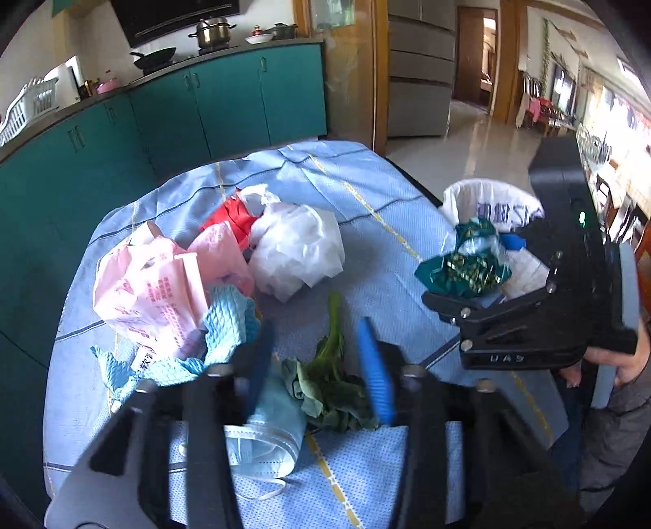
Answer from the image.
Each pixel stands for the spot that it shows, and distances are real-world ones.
the spot at pixel (x=440, y=219) / the spot at pixel (x=457, y=445) distance - 23 cm
the spot at pixel (x=329, y=171) ↔ the spot at pixel (x=276, y=246) distance - 22 cm
sensor-to-spot at pixel (x=518, y=195) distance - 34 cm
camera proximity the spot at pixel (x=329, y=171) vs the spot at pixel (x=457, y=445) - the spot at pixel (x=457, y=445)
the spot at pixel (x=440, y=219) depth - 26 cm
the spot at pixel (x=393, y=256) vs the spot at pixel (x=330, y=126) nearer camera - the spot at pixel (x=393, y=256)
viewer distance to the spot at pixel (x=276, y=246) - 17 cm
spatial distance the spot at pixel (x=518, y=195) to the spot at pixel (x=330, y=126) - 153 cm
